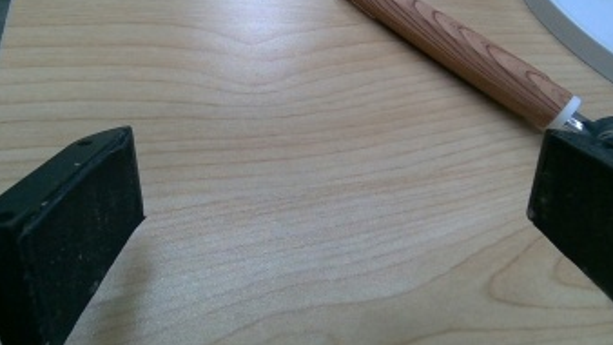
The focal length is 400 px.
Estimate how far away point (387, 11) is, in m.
0.192
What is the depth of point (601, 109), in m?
0.198
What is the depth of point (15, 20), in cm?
14.9
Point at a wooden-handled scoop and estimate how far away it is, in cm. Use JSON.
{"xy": [474, 57], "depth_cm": 17.4}
